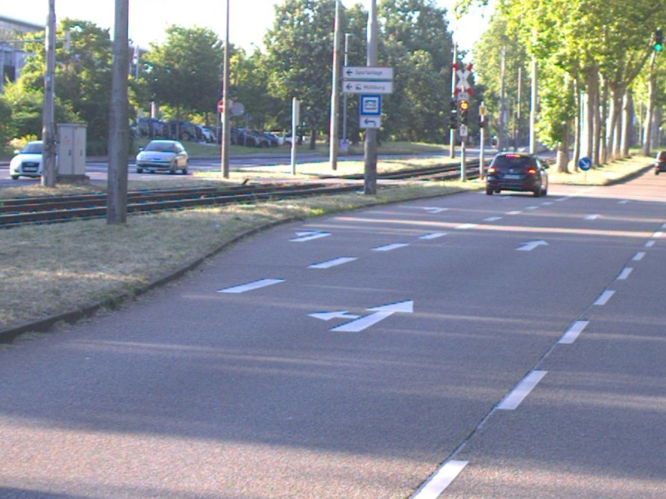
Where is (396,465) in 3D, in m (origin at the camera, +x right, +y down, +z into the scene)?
(0.32, 1.07, 12.98)

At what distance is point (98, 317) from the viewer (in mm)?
22410

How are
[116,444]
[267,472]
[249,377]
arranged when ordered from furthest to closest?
[249,377]
[116,444]
[267,472]

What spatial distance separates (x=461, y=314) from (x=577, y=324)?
1.47 metres

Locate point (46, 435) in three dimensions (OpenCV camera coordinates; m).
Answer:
(-1.52, 0.98, 13.78)

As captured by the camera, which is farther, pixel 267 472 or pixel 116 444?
pixel 116 444

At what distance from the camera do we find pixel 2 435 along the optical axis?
13.6 metres

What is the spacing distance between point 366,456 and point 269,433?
3.36 ft

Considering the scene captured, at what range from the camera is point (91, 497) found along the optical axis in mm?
11372

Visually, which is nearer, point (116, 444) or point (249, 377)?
point (116, 444)

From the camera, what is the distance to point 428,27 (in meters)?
70.6

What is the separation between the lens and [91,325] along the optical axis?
21600 mm

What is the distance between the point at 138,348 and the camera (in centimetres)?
1958

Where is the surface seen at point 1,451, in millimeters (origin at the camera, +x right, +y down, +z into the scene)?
(-1636, 991, 12812)

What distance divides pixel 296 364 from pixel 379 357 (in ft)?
3.96

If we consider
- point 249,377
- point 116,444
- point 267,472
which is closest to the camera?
point 267,472

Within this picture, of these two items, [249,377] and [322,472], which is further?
[249,377]

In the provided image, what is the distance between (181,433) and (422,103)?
186ft

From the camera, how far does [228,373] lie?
1781 cm

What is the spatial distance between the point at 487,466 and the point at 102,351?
6.69m

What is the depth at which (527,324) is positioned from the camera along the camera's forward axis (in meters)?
24.0

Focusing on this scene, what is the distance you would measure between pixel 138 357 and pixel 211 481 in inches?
267

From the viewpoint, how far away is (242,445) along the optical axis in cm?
1362
